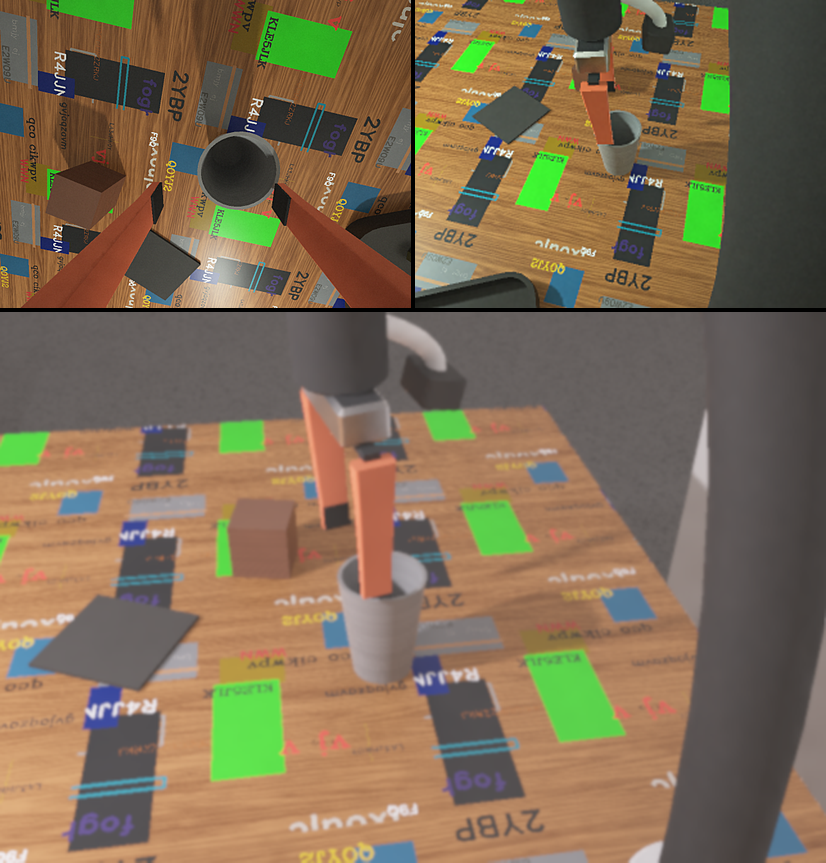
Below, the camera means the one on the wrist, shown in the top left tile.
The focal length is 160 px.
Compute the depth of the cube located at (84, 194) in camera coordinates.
17.6 cm
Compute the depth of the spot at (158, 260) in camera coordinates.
25.4 cm
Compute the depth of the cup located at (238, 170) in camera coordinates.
19.5 cm
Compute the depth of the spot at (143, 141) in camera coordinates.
21.5 cm
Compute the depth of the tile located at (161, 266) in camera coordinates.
25.7 cm
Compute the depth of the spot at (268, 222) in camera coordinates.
23.8 cm
